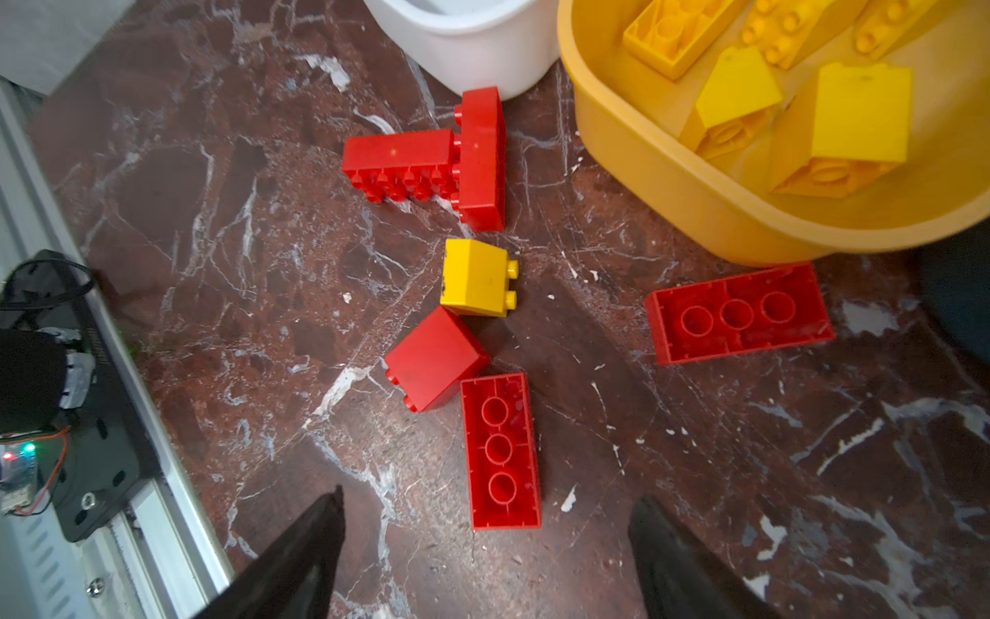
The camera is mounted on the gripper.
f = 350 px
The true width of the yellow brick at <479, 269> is 34 mm.
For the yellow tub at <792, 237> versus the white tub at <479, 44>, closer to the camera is the yellow tub.
